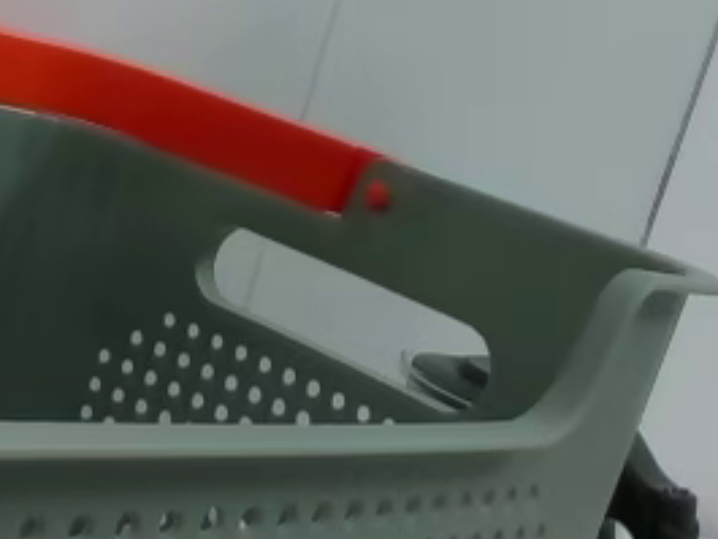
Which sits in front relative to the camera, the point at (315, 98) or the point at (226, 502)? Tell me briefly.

Looks like the point at (226, 502).

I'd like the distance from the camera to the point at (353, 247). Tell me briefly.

It's about 49.8 centimeters away.

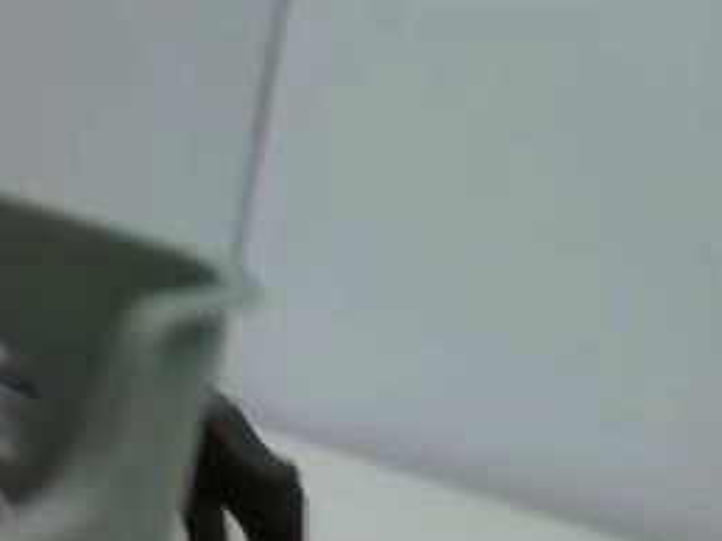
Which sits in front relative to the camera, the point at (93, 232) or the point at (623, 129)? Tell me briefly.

Looks like the point at (93, 232).

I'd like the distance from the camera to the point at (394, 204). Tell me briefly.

It's about 97.0 centimeters away.

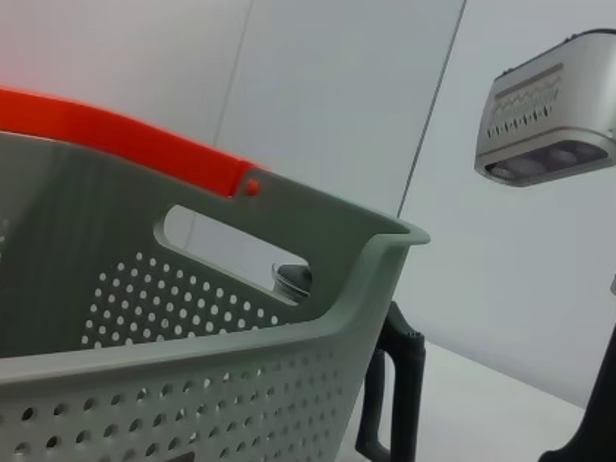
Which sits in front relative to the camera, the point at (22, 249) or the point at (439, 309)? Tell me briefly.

Looks like the point at (22, 249).

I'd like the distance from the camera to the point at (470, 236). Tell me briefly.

It's about 95.9 centimeters away.

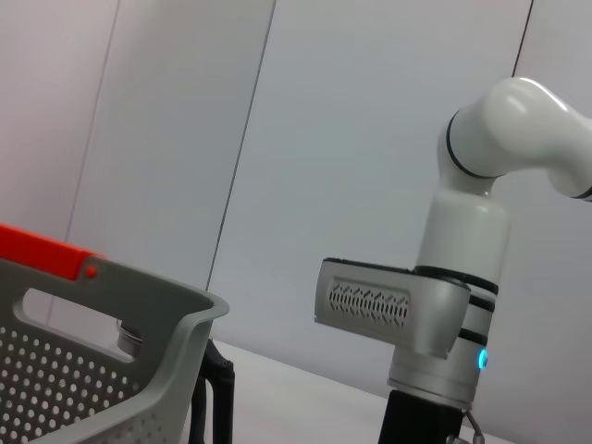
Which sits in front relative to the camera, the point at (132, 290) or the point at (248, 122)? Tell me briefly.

Looks like the point at (132, 290).

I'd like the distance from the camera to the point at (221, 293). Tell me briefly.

It's about 92.4 centimeters away.

